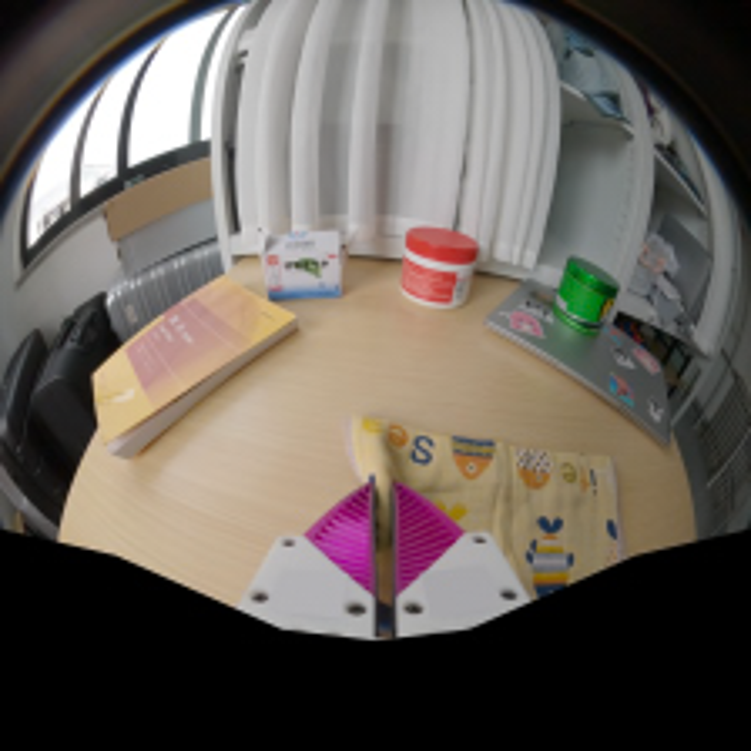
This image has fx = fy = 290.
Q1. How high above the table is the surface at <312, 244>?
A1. approx. 73 millimetres

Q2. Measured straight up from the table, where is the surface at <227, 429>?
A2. approx. 0 millimetres

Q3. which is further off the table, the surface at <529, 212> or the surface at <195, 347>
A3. the surface at <529, 212>

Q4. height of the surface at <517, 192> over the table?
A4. approx. 168 millimetres

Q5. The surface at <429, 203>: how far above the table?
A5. approx. 115 millimetres

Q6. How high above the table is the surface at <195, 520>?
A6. approx. 0 millimetres

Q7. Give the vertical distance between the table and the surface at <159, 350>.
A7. approx. 22 millimetres

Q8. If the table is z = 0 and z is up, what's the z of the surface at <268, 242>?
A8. approx. 82 millimetres

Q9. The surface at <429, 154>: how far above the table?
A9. approx. 197 millimetres

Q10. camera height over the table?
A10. approx. 194 millimetres

